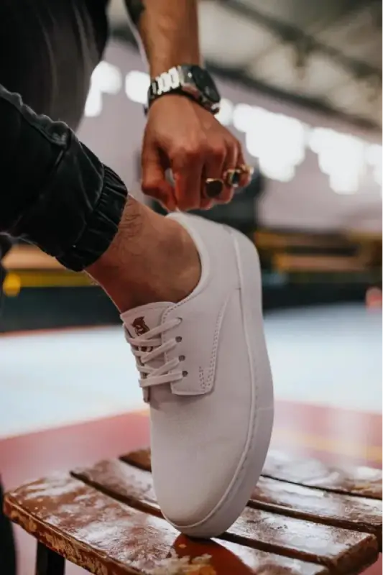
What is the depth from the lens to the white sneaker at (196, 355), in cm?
60.4
